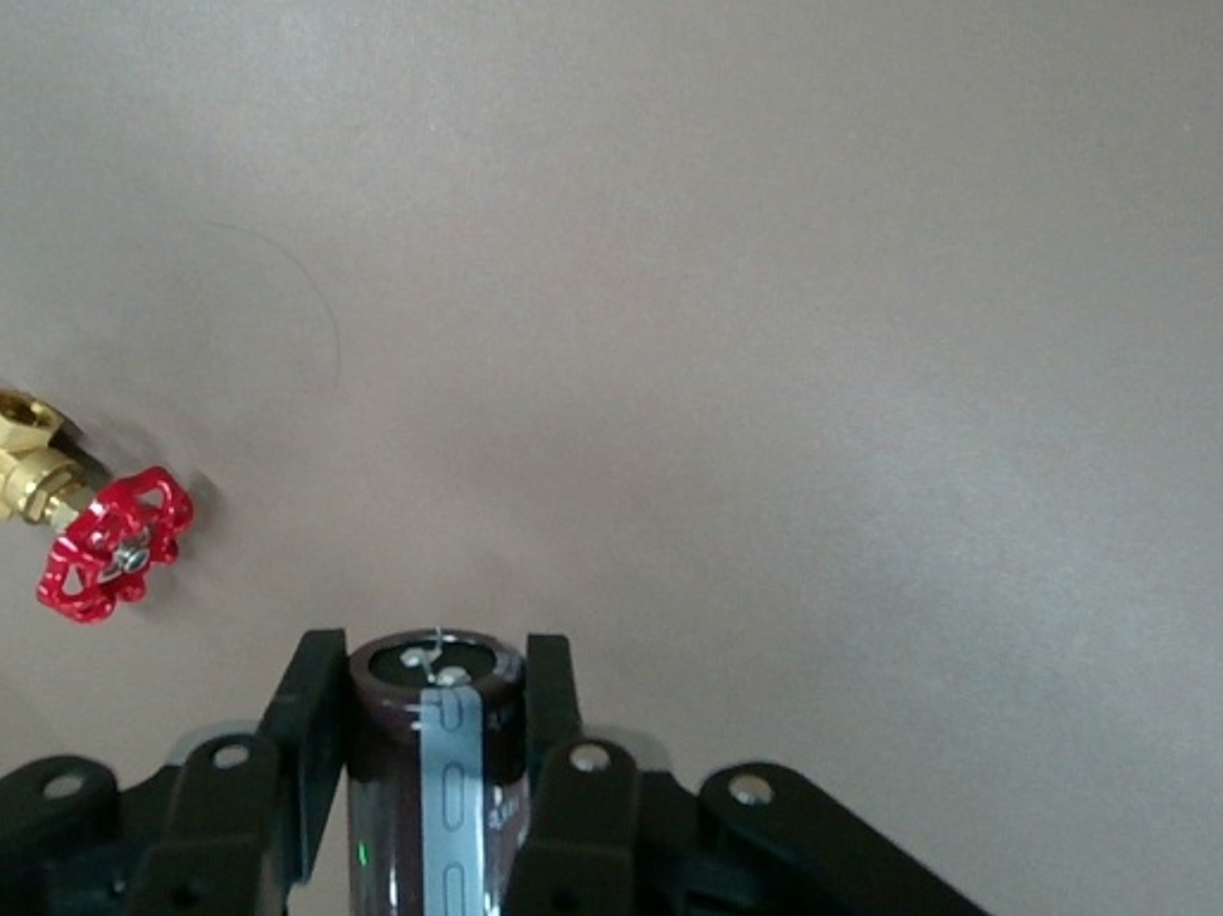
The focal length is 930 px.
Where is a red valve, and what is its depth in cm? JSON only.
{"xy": [105, 555], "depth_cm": 26.1}
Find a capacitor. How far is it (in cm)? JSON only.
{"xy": [438, 798], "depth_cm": 13.7}
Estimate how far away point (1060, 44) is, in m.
0.271
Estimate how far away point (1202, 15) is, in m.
0.268
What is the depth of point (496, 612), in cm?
30.1
